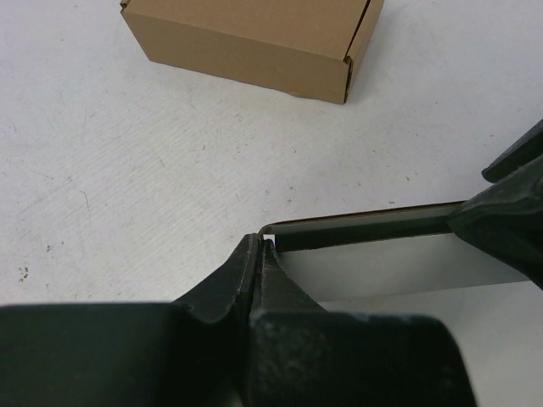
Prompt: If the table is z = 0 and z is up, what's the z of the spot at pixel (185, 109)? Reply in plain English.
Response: Its height is 0.000 metres.

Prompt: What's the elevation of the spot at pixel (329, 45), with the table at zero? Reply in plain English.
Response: Its height is 0.051 metres.

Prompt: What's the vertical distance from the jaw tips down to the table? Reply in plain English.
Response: The drop is 0.086 metres.

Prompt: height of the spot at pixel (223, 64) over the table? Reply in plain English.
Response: Its height is 0.018 metres.

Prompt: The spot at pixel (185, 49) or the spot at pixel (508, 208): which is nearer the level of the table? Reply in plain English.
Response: It's the spot at pixel (185, 49).

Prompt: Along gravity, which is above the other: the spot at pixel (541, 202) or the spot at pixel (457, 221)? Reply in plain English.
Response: The spot at pixel (541, 202) is higher.

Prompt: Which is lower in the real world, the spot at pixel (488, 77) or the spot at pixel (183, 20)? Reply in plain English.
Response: It's the spot at pixel (488, 77).

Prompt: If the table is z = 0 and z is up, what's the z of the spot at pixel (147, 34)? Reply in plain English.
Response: Its height is 0.031 metres.

